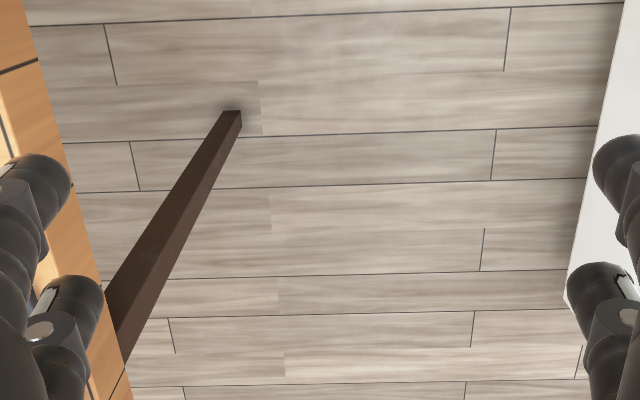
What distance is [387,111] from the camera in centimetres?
113.2

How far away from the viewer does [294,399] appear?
1.533 metres

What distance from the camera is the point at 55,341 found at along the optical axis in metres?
0.117

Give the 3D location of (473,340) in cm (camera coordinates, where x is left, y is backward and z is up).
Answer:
(-43.4, -142.1, -39.7)

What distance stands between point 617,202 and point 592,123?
117.9 centimetres

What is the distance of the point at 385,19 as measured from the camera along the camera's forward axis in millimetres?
1045

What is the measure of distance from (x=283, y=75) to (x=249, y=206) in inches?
13.22

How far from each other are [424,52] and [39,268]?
35.99 inches

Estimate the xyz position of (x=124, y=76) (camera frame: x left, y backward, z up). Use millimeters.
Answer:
(430, -1105, 272)

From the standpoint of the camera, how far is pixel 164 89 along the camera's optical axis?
111.7cm

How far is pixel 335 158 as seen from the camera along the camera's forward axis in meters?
1.183

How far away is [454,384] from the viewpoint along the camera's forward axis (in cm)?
149.6

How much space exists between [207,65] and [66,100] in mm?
335

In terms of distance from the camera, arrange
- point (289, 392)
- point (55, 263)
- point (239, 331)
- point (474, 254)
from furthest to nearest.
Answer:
point (289, 392)
point (239, 331)
point (474, 254)
point (55, 263)

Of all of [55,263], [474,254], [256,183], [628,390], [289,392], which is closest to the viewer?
[628,390]

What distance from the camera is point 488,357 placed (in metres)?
1.448

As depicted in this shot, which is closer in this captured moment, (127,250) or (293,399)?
(127,250)

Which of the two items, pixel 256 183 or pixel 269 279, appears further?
pixel 269 279

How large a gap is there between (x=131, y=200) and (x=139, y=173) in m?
0.079

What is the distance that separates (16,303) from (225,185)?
1.154 meters

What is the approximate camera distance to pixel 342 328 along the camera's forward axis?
4.621ft

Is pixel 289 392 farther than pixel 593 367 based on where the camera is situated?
Yes

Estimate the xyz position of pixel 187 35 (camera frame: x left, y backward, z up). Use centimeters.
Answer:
(28.1, -106.5, 34.9)
